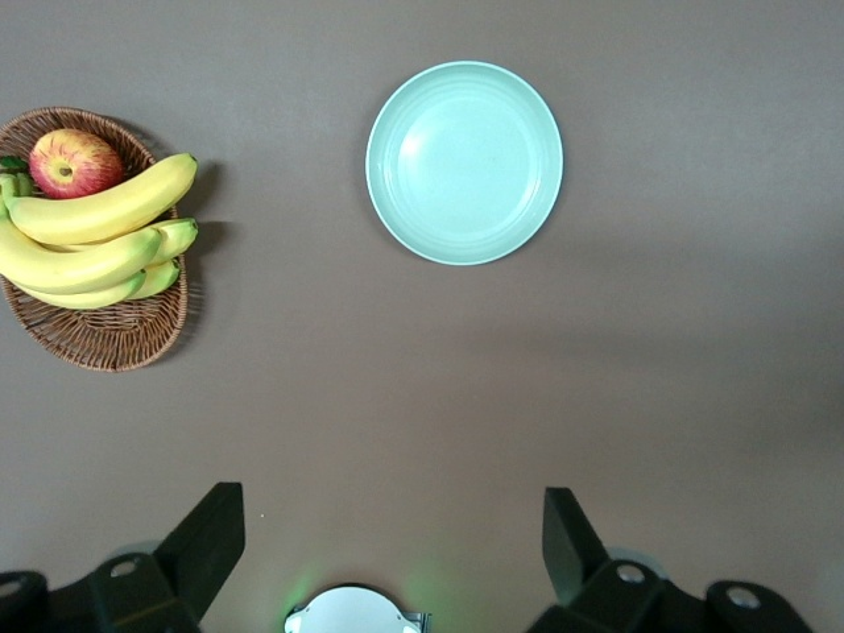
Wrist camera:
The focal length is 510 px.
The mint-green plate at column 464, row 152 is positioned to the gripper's right.
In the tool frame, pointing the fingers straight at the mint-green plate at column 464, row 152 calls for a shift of 50 millimeters right and 206 millimeters up.
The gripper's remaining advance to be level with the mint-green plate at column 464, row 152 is 387 millimeters.
